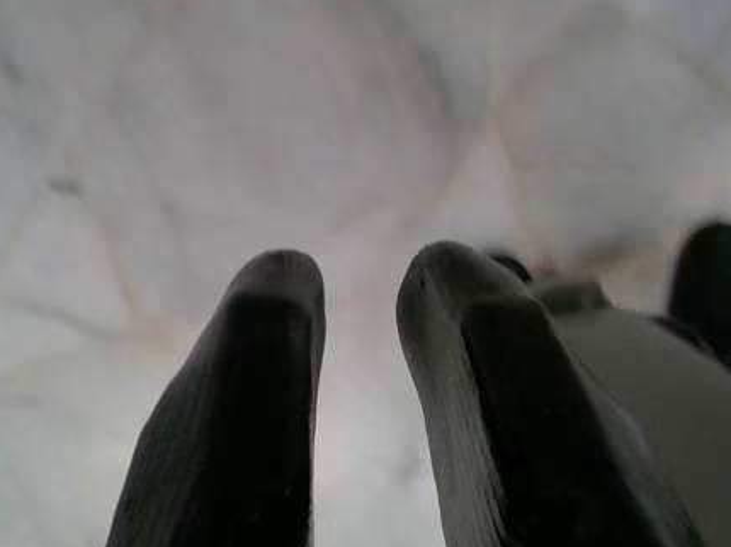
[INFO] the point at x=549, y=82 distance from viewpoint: 23.6 in.
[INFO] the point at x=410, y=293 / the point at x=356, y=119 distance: 21.1 in.
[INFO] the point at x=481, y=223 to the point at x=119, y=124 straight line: 13.6 in.
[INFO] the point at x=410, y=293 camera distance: 3.9 in.
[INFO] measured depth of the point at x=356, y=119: 24.2 in.
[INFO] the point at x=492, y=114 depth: 23.9 in.
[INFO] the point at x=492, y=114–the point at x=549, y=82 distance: 2.2 in.
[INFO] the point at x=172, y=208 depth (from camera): 25.1 in.
